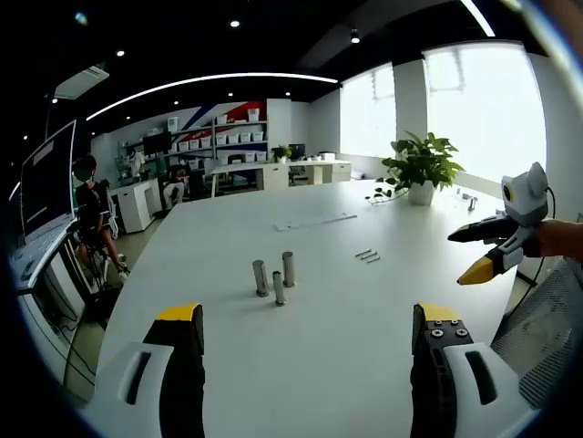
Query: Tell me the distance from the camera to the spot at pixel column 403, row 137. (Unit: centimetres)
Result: around 257 centimeters
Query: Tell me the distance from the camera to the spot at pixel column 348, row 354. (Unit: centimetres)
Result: around 20 centimeters
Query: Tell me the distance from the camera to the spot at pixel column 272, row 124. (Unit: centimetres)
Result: around 494 centimeters
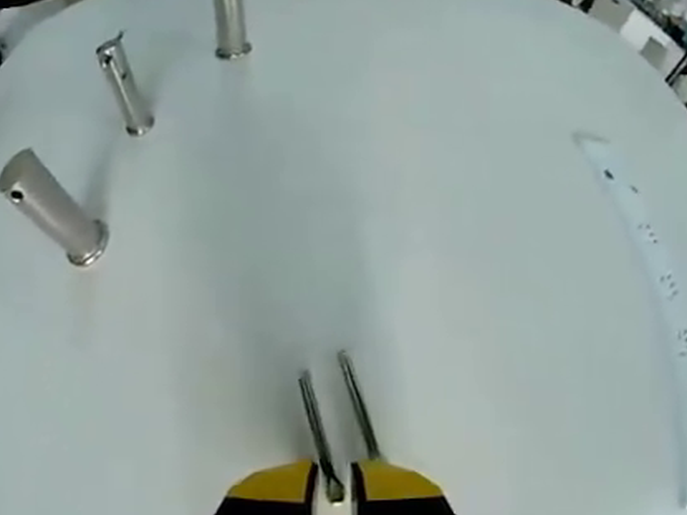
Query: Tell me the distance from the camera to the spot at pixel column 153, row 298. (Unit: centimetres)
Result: around 13 centimeters
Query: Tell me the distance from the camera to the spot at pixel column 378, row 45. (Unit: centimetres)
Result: around 24 centimeters
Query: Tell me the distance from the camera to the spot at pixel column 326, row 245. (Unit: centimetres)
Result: around 15 centimeters
